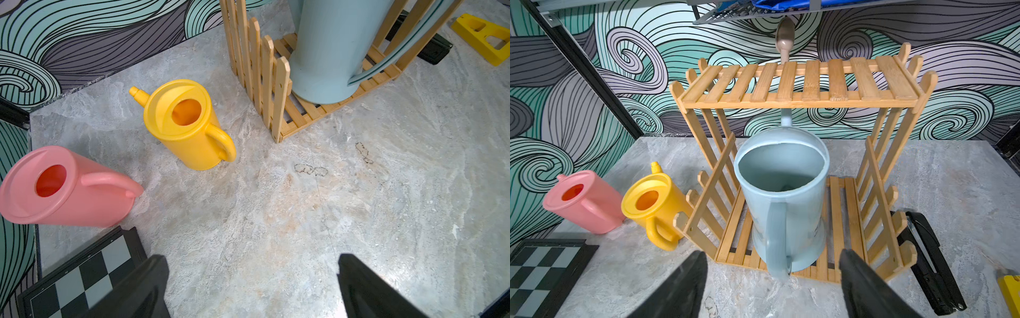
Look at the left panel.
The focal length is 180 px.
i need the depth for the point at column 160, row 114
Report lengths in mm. 240 millimetres.
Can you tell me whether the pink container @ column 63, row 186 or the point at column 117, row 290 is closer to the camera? The point at column 117, row 290.
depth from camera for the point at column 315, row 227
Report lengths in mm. 291 millimetres.
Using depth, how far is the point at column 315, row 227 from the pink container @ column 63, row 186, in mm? 349 millimetres.
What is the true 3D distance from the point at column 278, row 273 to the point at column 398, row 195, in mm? 233 millimetres.
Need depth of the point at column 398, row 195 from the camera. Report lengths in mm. 299 millimetres.
